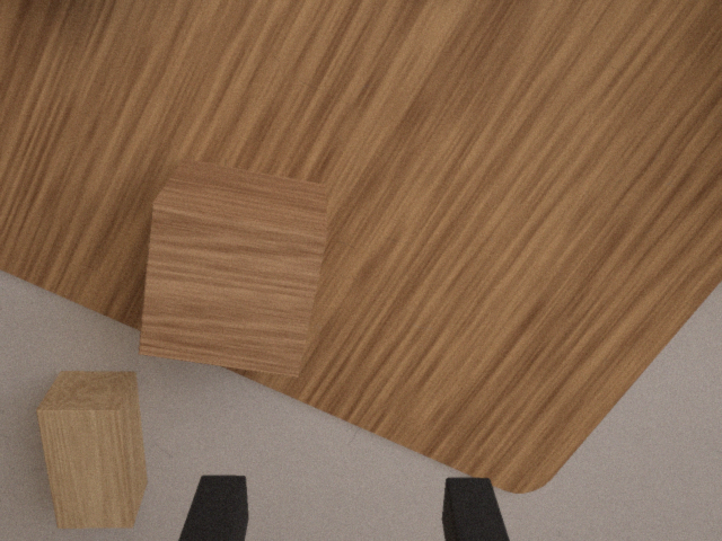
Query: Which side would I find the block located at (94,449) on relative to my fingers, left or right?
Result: Left, I think.
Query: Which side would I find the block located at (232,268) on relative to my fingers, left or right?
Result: Left, I think.
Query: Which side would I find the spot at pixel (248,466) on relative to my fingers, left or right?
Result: Left, I think.
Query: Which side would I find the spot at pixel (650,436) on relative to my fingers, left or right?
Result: Right, I think.
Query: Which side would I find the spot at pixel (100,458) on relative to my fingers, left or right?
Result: Left, I think.
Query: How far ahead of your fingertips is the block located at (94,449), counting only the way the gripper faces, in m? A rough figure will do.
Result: The block located at (94,449): 0.13 metres.
